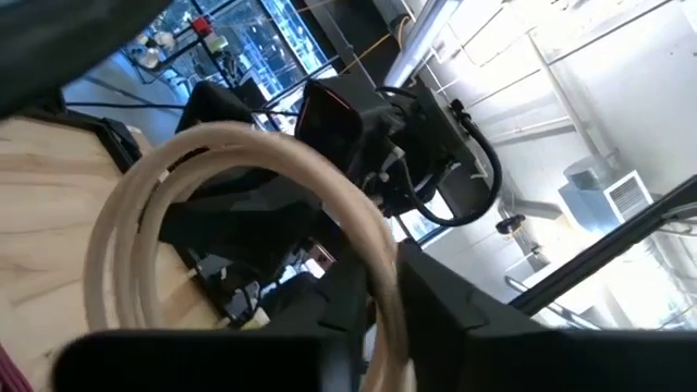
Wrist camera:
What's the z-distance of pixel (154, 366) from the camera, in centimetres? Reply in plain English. The camera sees pixel (154, 366) at a depth of 3.6 centimetres.
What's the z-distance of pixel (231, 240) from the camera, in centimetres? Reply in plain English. The camera sees pixel (231, 240) at a depth of 18.4 centimetres.
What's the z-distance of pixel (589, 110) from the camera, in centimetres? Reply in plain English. The camera sees pixel (589, 110) at a depth of 285.0 centimetres.
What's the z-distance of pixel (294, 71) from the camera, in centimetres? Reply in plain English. The camera sees pixel (294, 71) at a depth of 456.8 centimetres.
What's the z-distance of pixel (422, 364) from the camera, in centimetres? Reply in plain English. The camera sees pixel (422, 364) at a depth of 8.0 centimetres.
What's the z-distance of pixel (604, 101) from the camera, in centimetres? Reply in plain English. The camera sees pixel (604, 101) at a depth of 267.8 centimetres.
